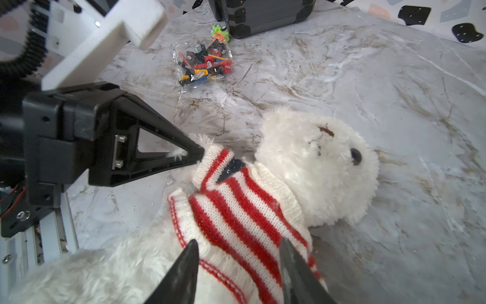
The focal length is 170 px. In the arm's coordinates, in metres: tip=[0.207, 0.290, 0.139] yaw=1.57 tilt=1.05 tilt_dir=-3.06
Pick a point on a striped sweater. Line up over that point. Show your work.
Striped sweater: pixel (240, 214)
Going straight down, the gripper lands at: (244, 252)
Offset right in the image ≈ -0.002 m
Offset up in the image ≈ 0.025 m
Image right, in the arm's axes = (cos(yaw), sin(yaw)) = (cos(1.57), sin(1.57)) = (0.001, 1.000)
Image up, in the arm's axes = (-sin(yaw), cos(yaw)) = (-1.000, 0.001)
Move = offset right × image right + offset up × image up = -0.002 × (0.001, 1.000) + 0.025 × (-1.000, 0.001) = (-0.025, -0.002) m
Goal = tip + move = (0.207, 0.290) + (-0.025, -0.002) = (0.182, 0.288) m
Length of the move = √((-0.025)² + (-0.002)²) = 0.025 m
Lined up already (within 0.02 m)? 0.025 ≥ 0.02, so no
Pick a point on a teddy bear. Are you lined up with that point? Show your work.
Teddy bear: pixel (307, 184)
Going straight down, the gripper lands at: (244, 252)
Offset right in the image ≈ 0.056 m
Offset up in the image ≈ 0.048 m
Image right, in the arm's axes = (cos(yaw), sin(yaw)) = (cos(1.57), sin(1.57)) = (0.001, 1.000)
Image up, in the arm's axes = (-sin(yaw), cos(yaw)) = (-1.000, 0.001)
Move = offset right × image right + offset up × image up = 0.056 × (0.001, 1.000) + 0.048 × (-1.000, 0.001) = (-0.048, 0.056) m
Goal = tip + move = (0.207, 0.290) + (-0.048, 0.056) = (0.159, 0.346) m
Length of the move = √((-0.048)² + 0.056²) = 0.074 m
Lined up (within 0.02 m)? 0.074 ≥ 0.02, so no
